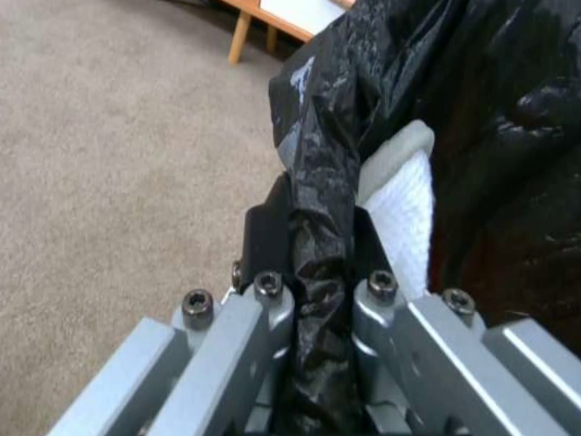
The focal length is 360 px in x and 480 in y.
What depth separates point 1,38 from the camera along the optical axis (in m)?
0.839

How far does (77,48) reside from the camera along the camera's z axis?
901mm

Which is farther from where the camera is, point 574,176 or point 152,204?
point 152,204

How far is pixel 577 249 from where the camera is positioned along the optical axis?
0.182 m

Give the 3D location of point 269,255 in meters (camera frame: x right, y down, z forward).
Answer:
(-0.007, 0.009, 0.109)

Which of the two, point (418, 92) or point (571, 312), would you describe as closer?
point (418, 92)

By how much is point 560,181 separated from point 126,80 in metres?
0.910

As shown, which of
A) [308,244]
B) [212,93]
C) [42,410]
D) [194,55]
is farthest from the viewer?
[194,55]

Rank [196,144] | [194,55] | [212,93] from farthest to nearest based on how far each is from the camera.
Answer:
[194,55], [212,93], [196,144]

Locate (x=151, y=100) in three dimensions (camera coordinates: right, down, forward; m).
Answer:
(-0.341, -0.215, 0.835)

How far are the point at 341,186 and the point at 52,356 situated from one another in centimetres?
46.4

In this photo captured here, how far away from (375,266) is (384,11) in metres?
0.078

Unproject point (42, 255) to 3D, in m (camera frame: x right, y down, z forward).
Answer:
(-0.371, 0.043, 0.504)

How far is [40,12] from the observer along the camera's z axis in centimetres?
97.8

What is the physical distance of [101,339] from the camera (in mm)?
456

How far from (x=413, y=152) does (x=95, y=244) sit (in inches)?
21.05

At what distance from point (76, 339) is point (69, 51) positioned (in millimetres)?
693

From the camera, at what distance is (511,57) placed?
171 mm

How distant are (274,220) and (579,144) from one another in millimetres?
161

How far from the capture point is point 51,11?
1.002 m

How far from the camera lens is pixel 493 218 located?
198mm

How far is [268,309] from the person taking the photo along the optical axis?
96 mm

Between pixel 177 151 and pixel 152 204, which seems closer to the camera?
pixel 152 204
